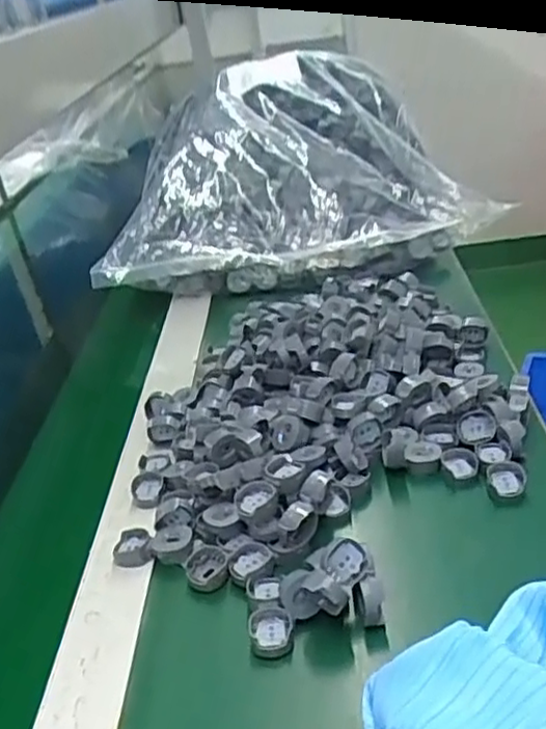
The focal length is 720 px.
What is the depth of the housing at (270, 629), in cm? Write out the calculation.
Endpoints: (270, 604), (270, 660)
Actual span ~ 3.3 cm
Span in pixels = 660 - 604 = 56 px
Distance = focal length * actual span / span in pixels = 720 * 3.3 / 56 = 42.4 cm
